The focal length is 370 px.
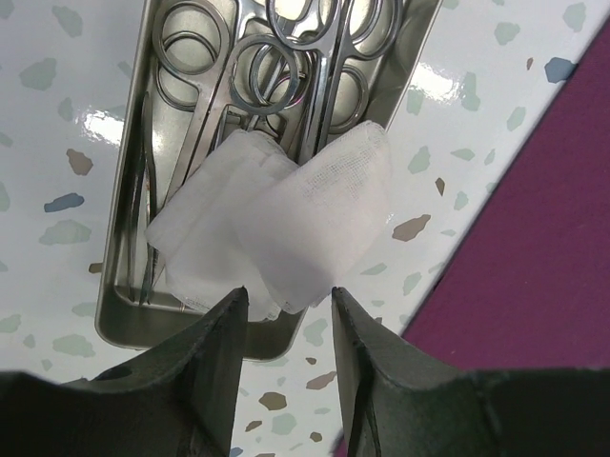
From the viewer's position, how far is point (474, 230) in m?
0.209

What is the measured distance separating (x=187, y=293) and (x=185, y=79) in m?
0.087

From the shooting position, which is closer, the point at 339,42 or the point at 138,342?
the point at 339,42

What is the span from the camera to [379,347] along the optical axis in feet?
0.286

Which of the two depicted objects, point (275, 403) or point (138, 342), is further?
point (275, 403)

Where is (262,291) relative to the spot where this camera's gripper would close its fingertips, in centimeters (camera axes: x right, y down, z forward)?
(-1.3, 0.2, 1.4)

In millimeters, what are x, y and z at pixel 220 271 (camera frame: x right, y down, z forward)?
(-38, 17, 156)

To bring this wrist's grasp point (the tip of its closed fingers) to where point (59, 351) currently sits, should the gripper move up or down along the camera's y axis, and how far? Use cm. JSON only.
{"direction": "down", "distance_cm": 3.8}

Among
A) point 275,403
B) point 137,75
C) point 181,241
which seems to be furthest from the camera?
point 275,403

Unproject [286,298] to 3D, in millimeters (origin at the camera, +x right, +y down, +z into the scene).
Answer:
(-10, 26, 146)

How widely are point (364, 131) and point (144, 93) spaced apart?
3.29 inches

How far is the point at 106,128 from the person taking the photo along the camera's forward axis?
0.473 feet

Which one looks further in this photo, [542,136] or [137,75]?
[542,136]

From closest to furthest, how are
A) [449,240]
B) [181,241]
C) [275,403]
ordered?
[181,241]
[449,240]
[275,403]

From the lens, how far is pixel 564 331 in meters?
0.274

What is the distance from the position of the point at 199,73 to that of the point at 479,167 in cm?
14.2

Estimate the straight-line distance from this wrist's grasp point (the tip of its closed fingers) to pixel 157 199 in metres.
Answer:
0.071

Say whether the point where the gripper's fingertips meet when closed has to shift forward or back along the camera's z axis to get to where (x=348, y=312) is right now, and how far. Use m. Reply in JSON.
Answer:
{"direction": "back", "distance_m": 0.036}

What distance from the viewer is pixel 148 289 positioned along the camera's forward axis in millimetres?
181

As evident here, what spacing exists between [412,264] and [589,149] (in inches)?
4.46

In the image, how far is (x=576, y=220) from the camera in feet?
0.728

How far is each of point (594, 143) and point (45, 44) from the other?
0.838ft

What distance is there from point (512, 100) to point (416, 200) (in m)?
0.065

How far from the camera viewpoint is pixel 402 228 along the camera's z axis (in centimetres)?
19.9

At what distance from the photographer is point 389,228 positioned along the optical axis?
19.7cm

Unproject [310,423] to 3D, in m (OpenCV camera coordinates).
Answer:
(-0.001, 0.137, 0.263)

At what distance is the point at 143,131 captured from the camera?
146 mm
